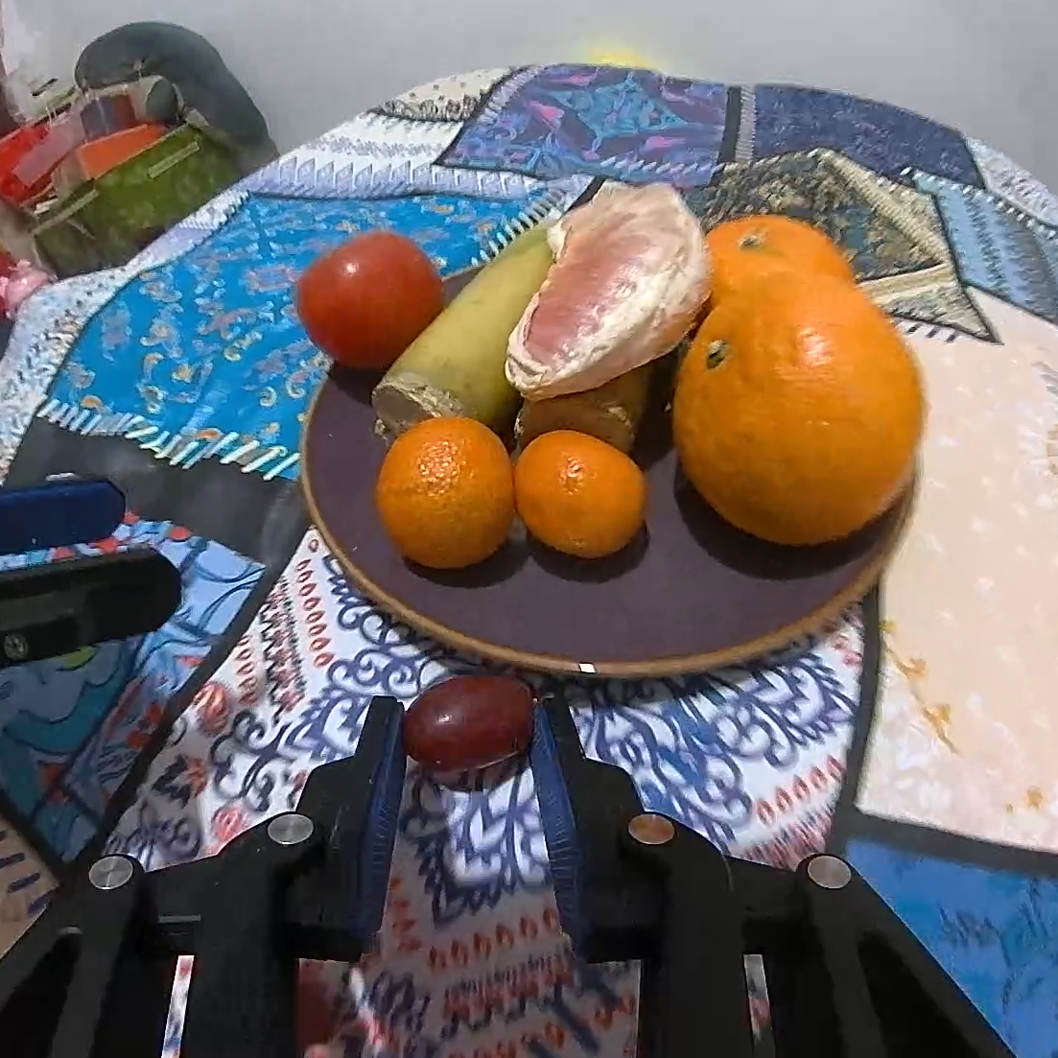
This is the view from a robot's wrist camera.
The width across the small dark red fruit near (466,720) works out to 25 millimeters.
The estimated distance from the small dark red fruit near (466,720) to the brown plate near (700,595) is 66 millimeters.
The camera sees the small dark red fruit near (466,720) at a depth of 109 millimeters.
